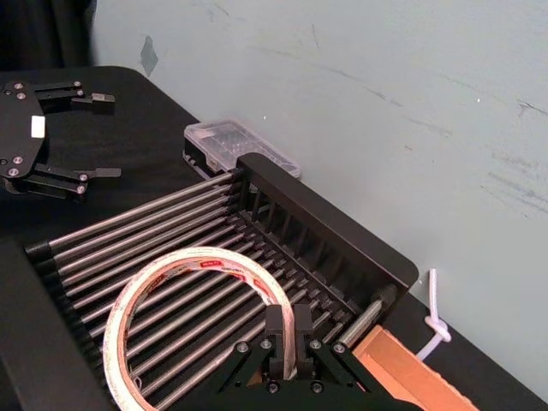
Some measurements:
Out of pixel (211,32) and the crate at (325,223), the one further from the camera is pixel (211,32).
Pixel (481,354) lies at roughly 339 mm from the camera.
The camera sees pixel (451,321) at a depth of 367 mm.
